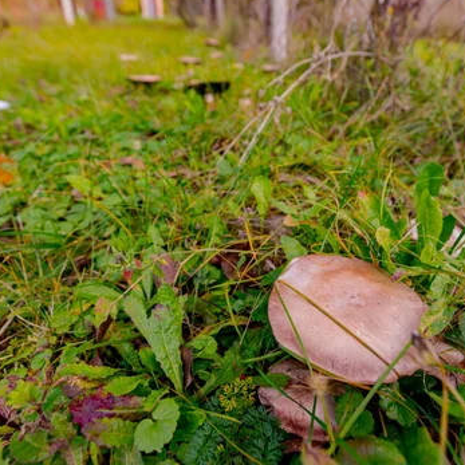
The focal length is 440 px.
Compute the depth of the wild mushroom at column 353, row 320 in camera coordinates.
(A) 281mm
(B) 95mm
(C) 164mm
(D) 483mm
(A) 281mm
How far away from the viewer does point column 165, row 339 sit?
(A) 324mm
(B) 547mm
(A) 324mm
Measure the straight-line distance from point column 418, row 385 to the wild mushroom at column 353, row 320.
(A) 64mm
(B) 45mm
(A) 64mm
